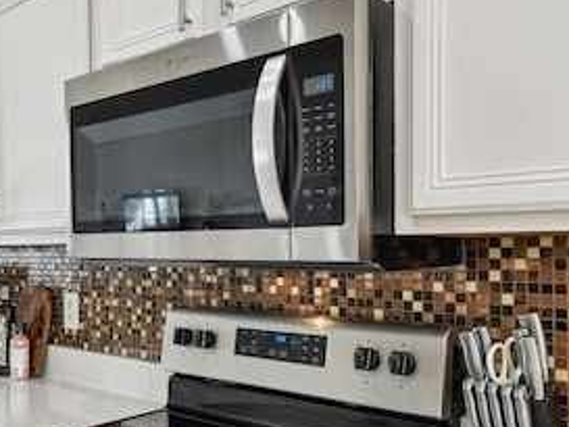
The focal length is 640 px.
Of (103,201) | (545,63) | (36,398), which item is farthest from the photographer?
(36,398)

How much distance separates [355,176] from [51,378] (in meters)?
1.38

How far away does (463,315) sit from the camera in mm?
1227

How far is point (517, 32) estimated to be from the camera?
93 centimetres

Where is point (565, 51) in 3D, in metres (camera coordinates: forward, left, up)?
(0.90, -0.35, 0.20)

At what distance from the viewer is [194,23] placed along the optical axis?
1292 millimetres

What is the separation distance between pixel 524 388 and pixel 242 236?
49cm

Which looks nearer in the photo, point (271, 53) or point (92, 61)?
point (271, 53)

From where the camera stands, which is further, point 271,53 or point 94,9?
point 94,9

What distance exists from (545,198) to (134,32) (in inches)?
36.3

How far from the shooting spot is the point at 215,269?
5.19 feet

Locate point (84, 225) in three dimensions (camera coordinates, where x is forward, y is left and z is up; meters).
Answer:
(1.40, 0.45, -0.03)

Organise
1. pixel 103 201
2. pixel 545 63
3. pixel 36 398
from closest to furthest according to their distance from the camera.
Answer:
1. pixel 545 63
2. pixel 103 201
3. pixel 36 398

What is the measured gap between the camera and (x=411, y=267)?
114 cm

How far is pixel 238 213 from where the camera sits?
3.72ft

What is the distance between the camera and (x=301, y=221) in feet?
3.44

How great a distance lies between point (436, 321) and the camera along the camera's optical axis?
126 centimetres

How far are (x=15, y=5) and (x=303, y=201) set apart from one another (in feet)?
3.74

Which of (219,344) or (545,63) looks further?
(219,344)

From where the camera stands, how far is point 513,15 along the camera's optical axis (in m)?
0.94

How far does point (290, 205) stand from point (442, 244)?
0.33 meters

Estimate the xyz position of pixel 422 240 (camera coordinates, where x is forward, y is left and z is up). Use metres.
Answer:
(1.18, -0.23, -0.05)

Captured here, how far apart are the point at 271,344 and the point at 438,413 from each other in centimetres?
38
